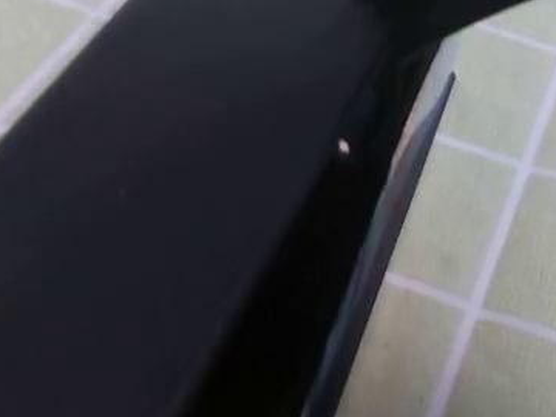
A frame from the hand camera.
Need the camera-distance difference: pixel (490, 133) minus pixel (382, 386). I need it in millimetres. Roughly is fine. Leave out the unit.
49
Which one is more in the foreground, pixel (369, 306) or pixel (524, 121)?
pixel (369, 306)
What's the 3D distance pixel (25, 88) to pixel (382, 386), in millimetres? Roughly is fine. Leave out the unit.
112
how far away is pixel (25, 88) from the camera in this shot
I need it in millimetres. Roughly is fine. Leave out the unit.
227
